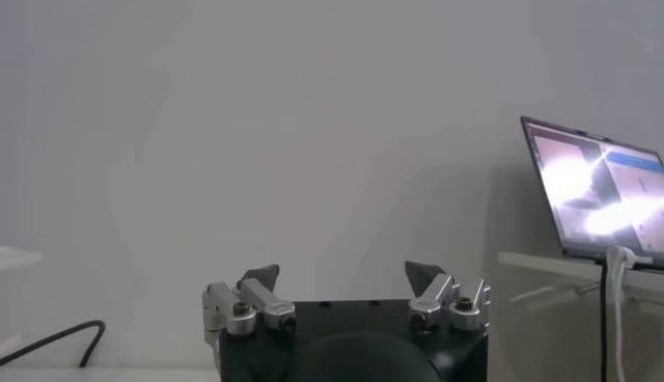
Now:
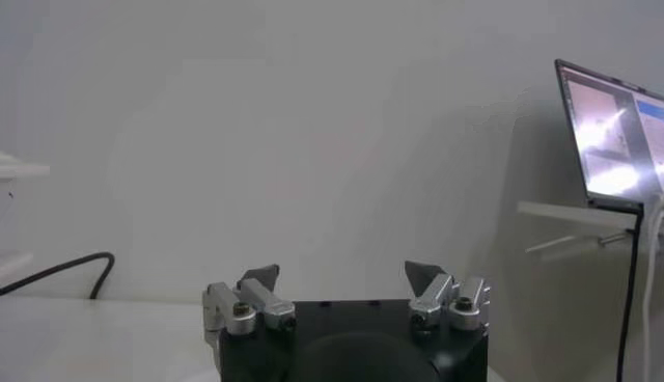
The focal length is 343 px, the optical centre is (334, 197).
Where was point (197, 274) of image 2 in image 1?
[187, 337]
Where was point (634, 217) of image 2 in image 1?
[600, 268]
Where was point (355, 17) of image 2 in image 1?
[333, 89]
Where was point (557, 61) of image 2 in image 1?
[523, 118]
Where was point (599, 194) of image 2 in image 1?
[573, 243]
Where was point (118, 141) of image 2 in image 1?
[115, 212]
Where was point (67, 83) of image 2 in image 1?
[71, 161]
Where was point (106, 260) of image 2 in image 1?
[96, 327]
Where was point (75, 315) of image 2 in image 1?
out of view
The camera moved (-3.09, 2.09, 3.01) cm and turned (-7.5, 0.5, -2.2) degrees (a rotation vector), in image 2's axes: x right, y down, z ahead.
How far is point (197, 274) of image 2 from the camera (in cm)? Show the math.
Match in image 1: (187, 337)
Lens distortion: small
Without the rotation = (187, 337) rotated by (7.5, -0.5, 2.2) degrees = (185, 282)
Shift in x = 185 - 197 = -12 px
Pixels from centre = 185 - 334 = -149 px
Depth = (focal length * move right - pixels from centre * move ahead) / shift = (343 * (-3.09) - (-149) * 3.01) / (-12) = (-1059.87 - (-448.49)) / (-12) = -611.38 / (-12) = 50.9 cm
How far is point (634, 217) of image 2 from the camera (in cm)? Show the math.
Match in image 1: (600, 268)
Lens distortion: small
Without the rotation = (600, 268) rotated by (7.5, -0.5, 2.2) degrees = (588, 232)
Shift in x = 588 - 634 = -46 px
Pixels from centre = 588 - 334 = 254 px
Depth = (focal length * move right - pixels from centre * move ahead) / shift = (343 * (-3.09) - 254 * 3.01) / (-46) = (-1059.87 - 764.54) / (-46) = -1824.41 / (-46) = 39.7 cm
